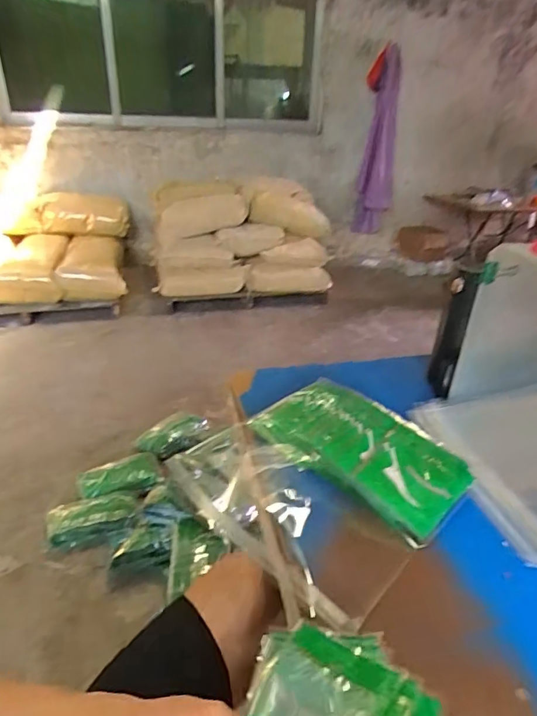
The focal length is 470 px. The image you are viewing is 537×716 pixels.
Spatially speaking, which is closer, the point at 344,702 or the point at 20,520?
the point at 344,702

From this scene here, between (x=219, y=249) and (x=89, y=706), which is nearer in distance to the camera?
(x=89, y=706)

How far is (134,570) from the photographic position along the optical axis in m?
1.30

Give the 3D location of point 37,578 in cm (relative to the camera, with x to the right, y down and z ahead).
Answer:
(-66.2, 63.0, 133.4)

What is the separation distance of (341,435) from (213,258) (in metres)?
2.26

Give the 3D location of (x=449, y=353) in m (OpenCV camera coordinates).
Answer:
(0.297, -0.008, 0.766)

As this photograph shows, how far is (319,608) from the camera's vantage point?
1.501 ft

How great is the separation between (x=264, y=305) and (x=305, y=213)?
61.4 centimetres

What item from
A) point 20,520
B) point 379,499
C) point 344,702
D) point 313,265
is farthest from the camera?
point 313,265

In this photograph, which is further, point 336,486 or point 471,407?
point 471,407

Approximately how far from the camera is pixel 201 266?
9.053 ft

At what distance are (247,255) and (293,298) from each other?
1.261 ft

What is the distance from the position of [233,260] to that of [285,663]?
8.154 ft

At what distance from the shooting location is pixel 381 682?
37.2 cm

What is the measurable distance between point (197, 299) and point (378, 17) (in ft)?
5.53

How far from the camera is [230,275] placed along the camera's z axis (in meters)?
2.80

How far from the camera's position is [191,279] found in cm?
279.8

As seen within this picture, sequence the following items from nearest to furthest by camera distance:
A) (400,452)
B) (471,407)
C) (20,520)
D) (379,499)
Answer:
(379,499) < (400,452) < (471,407) < (20,520)

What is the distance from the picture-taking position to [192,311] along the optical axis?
114.27 inches

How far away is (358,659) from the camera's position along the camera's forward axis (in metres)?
0.40

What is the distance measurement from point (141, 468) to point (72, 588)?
0.44m

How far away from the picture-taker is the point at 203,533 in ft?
4.17

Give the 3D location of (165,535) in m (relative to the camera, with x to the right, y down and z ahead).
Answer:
(-0.296, 0.511, 1.343)
